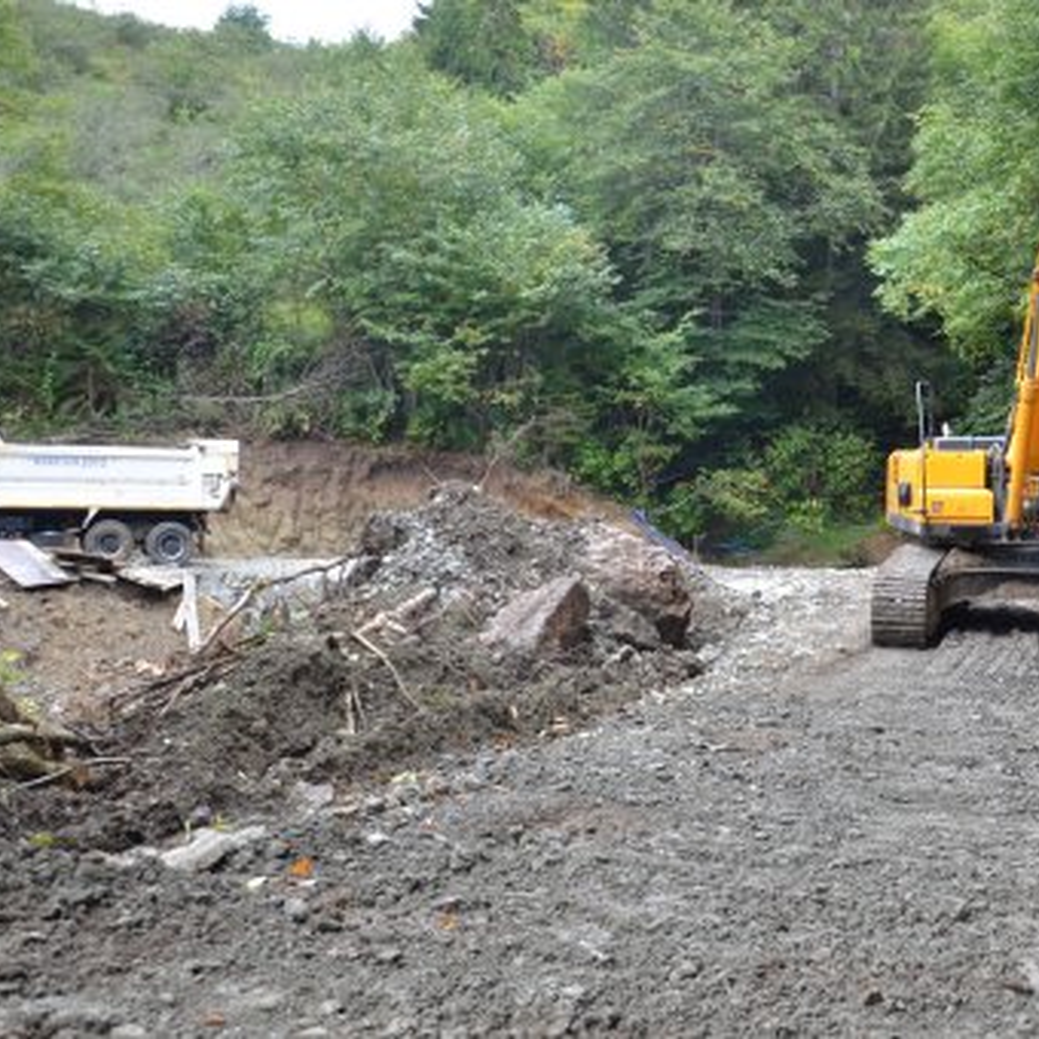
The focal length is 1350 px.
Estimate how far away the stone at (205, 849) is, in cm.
446.9
